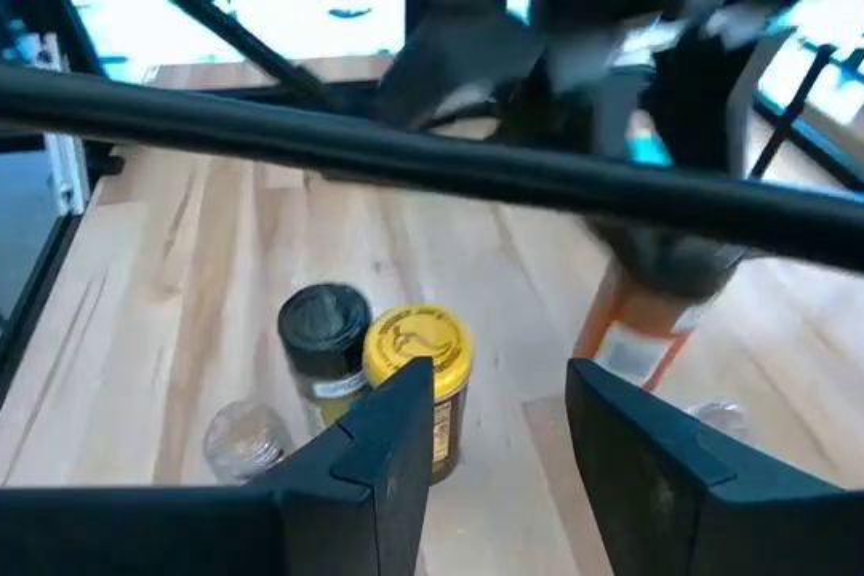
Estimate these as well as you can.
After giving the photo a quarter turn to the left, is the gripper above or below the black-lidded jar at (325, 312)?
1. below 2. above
2
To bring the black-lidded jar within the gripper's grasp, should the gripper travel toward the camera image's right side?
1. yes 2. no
2
